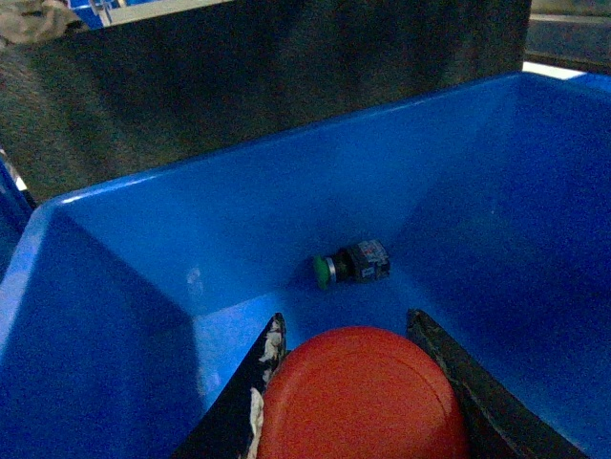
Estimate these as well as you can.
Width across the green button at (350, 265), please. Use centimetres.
Approximately 3.7 cm.

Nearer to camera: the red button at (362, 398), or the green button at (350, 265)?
The red button, by the look of it.

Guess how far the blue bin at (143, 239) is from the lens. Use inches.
Around 12.7 in.

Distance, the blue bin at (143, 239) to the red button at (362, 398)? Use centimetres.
Best guess: 29.8 cm.

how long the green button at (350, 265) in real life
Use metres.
Probably 0.074 m.

